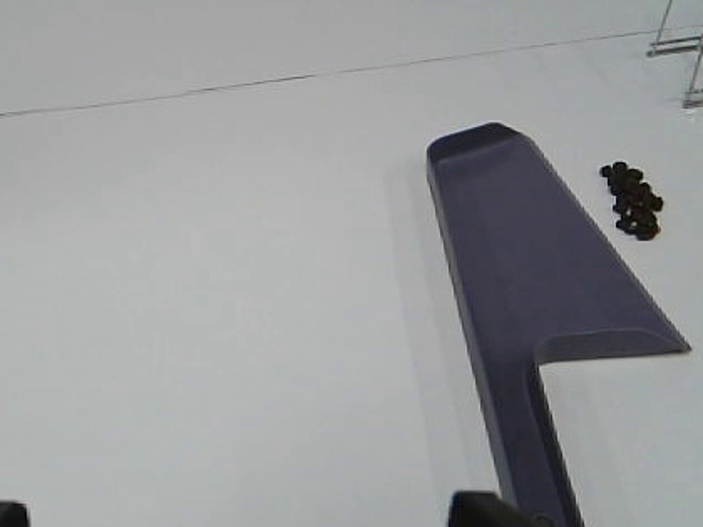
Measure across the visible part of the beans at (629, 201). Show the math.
Actual size: about 3.0 cm
Endpoints: (612, 207), (655, 194)
Size in pixels = sqrt((655 - 612)^2 + (207 - 194)^2) = 45 px
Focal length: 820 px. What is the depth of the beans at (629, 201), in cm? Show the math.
Depth = focal length * actual size / size in pixels = 820 * 3.0 / 45 = 54.7 cm
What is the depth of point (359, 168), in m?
0.603
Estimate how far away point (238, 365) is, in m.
0.487
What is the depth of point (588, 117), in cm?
61.3
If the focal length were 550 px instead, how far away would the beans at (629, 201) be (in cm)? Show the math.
Depth = focal length * actual size / size in pixels = 550 * 3.0 / 45 = 36.7 cm
